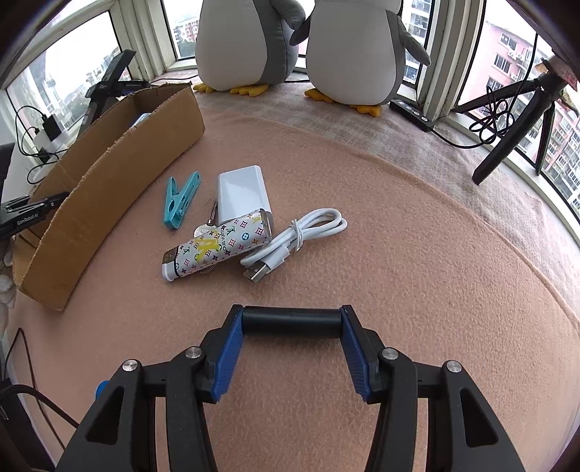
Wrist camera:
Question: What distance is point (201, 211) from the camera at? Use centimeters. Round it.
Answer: I'd estimate 17 cm.

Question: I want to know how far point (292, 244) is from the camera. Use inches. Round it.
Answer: Its depth is about 5 in.

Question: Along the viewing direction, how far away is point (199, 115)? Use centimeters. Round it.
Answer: About 19 cm from the camera.

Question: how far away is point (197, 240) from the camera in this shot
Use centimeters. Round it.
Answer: It's 14 cm away.

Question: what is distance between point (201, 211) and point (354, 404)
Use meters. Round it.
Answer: Straight line: 0.18 m.

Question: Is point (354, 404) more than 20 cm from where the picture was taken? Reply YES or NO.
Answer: NO

